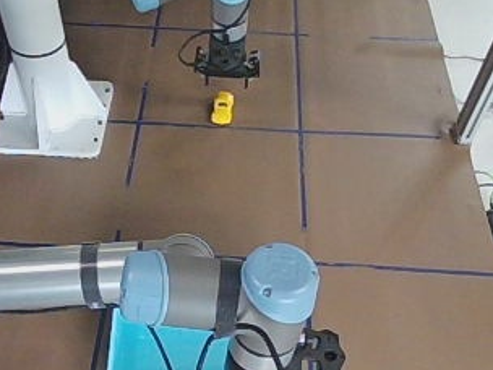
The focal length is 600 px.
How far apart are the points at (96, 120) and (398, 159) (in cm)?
72.8
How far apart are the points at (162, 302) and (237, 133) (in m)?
0.96
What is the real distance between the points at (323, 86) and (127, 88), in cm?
51.2
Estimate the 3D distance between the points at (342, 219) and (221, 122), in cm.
39.9
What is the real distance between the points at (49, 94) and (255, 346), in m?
0.96
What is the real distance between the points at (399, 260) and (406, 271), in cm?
3.0
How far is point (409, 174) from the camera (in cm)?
138.8
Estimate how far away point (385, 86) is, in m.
1.56
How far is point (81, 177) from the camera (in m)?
1.38
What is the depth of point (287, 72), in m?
1.59
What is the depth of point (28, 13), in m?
1.20
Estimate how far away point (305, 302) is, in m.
0.57
